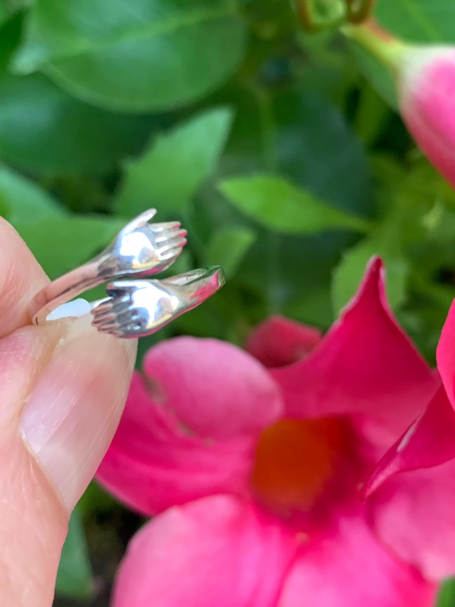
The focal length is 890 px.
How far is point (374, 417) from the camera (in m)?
0.112
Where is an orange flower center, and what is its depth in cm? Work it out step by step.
Pixel: (297, 462)
Opposite edges: (264, 502), (333, 419)
Size in the image = sqrt((333 - 264)^2 + (502 - 419)^2) = 108 px
Actual size: about 1.5 cm
Distance from the camera = focal length * actual size / size in the image = 890 * 1.5 / 108 = 12.4 cm
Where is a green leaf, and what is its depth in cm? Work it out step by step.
Pixel: (286, 206)
Opposite edges: (218, 186), (367, 231)
Size in the image = sqrt((367 - 218)^2 + (231 - 186)^2) = 156 px
Actual size: about 2.4 cm
Distance from the camera = focal length * actual size / size in the image = 890 * 2.4 / 156 = 13.7 cm
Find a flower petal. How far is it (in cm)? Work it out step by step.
Pixel: (176, 432)
Opposite edges: (124, 501), (249, 356)
Size in the image = sqrt((249 - 124)^2 + (501 - 356)^2) = 191 px
Actual size: about 2.4 cm
Distance from the camera = focal length * actual size / size in the image = 890 * 2.4 / 191 = 11.2 cm
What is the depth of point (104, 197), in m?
0.180
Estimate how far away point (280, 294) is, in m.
0.159
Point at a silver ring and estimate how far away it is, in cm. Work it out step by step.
Pixel: (130, 294)
Opposite edges: (32, 311), (219, 267)
Size in the image = sqrt((219 - 32)^2 + (311 - 267)^2) = 192 px
Actual size: about 2.0 cm
Distance from the camera = focal length * actual size / size in the image = 890 * 2.0 / 192 = 9.3 cm
